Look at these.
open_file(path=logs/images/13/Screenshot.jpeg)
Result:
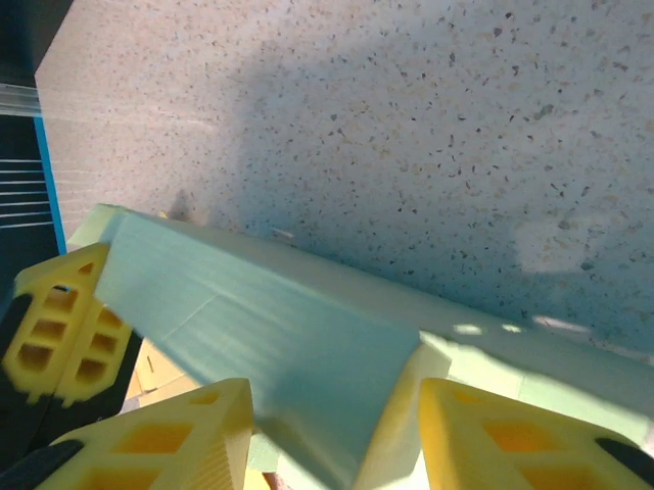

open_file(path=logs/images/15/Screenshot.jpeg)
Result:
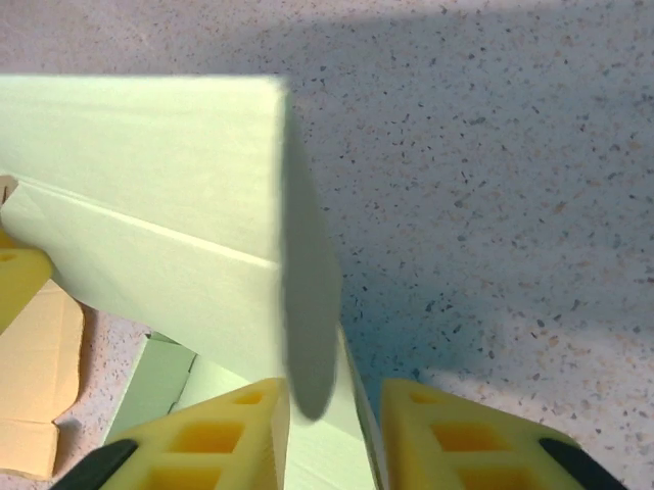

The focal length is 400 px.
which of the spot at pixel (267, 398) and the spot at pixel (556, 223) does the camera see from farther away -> spot at pixel (556, 223)
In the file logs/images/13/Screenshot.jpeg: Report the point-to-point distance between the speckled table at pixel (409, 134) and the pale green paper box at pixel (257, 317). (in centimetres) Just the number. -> 12.1
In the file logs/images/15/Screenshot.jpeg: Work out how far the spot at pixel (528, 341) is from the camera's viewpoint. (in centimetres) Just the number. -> 17.0
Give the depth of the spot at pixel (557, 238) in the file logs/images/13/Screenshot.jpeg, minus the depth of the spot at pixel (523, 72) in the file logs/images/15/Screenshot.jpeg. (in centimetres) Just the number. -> -4.0
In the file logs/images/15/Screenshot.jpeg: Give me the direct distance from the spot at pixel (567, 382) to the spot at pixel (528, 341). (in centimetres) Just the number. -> 2.1
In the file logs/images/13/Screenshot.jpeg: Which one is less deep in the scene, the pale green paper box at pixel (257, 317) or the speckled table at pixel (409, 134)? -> pale green paper box
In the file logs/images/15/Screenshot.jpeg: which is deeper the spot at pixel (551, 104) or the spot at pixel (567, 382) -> spot at pixel (551, 104)
